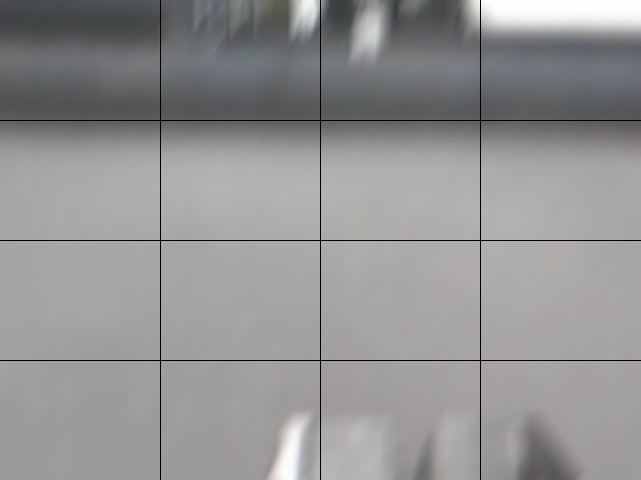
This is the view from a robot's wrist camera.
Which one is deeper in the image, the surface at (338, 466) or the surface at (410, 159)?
The surface at (410, 159)

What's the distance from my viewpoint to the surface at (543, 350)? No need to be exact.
54 cm

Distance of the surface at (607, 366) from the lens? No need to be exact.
51 cm

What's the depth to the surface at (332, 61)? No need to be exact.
89 cm

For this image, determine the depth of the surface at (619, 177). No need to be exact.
82 cm

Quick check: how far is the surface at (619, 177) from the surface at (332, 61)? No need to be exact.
28 cm

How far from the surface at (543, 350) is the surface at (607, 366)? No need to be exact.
4 cm

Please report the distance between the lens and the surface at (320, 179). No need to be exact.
81 cm

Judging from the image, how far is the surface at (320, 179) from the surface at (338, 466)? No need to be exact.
71 cm

